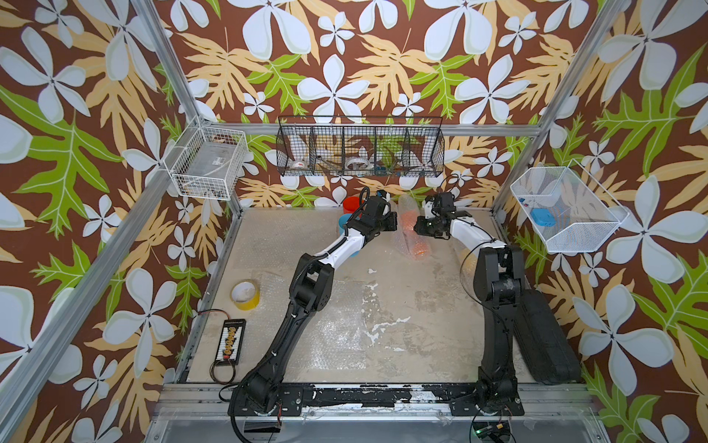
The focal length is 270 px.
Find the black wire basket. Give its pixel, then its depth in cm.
(324, 146), 101.9 cm
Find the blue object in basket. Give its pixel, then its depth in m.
(543, 217), 0.834 m
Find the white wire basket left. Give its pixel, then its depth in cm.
(208, 162), 87.5 cm
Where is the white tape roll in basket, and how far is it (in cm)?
(356, 160), 100.0 cm
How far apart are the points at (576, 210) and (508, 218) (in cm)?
37.8
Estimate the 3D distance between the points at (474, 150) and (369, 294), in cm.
68.0
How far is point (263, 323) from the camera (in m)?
0.892
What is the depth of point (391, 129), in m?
0.934
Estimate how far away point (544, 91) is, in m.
0.873
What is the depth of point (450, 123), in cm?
93.5
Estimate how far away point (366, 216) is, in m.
0.857
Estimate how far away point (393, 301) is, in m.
0.947
